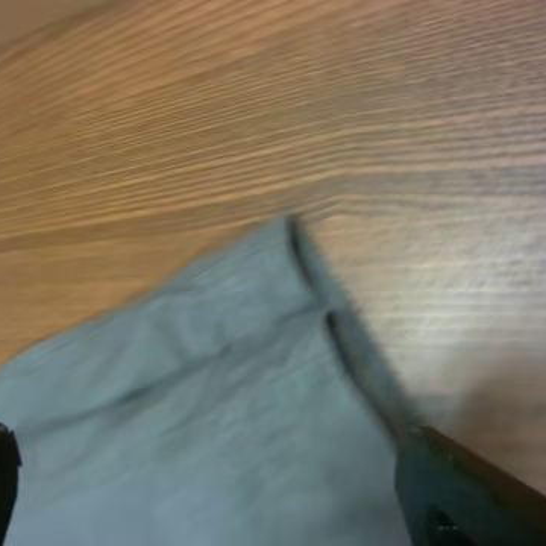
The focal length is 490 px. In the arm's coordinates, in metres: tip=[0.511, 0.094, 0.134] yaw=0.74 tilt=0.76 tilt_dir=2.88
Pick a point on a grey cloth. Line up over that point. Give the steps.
Grey cloth: pixel (202, 434)
Spot straight below the gripper: (354, 402)
Error right in the image ≈ -0.078 m
Error up in the image ≈ -0.019 m
Image right, in the arm's axes = (cos(yaw), sin(yaw)) = (cos(0.74), sin(0.74)) = (0.738, 0.674)
Image up, in the arm's axes = (-sin(yaw), cos(yaw)) = (-0.674, 0.738)
Move = error right · image right + error up · image up = -0.078 · (0.738, 0.674) + (-0.019) · (-0.674, 0.738) = (-0.045, -0.067) m
Target = tip + move = (0.511, 0.094) + (-0.045, -0.067) = (0.466, 0.027) m
Distance to move = √((-0.045)² + (-0.067)²) = 0.081 m
Already lined up (within 0.02 m)? 0.081 ≥ 0.02, so no
